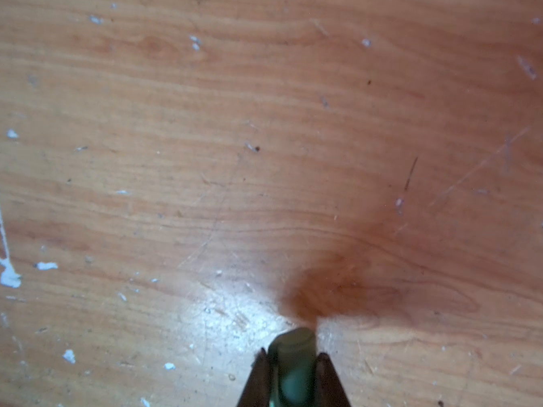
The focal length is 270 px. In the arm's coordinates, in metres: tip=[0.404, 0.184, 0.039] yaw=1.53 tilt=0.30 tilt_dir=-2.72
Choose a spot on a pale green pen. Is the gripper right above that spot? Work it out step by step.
Pale green pen: pixel (292, 354)
Spot straight below the gripper: (289, 368)
Gap right in the image ≈ 0.001 m
Gap up in the image ≈ 0.009 m
Image right, in the arm's axes = (cos(yaw), sin(yaw)) = (cos(1.53), sin(1.53)) = (0.041, 0.999)
Image up, in the arm's axes = (-sin(yaw), cos(yaw)) = (-0.999, 0.041)
Move = gap right × image right + gap up × image up = 0.001 × (0.041, 0.999) + 0.009 × (-0.999, 0.041) = (-0.009, 0.001) m
Goal = tip + move = (0.404, 0.184) + (-0.009, 0.001) = (0.395, 0.185) m
Distance to move = √((-0.009)² + 0.001²) = 0.009 m
Lined up (within 0.02 m)? 0.009 < 0.02, so yes
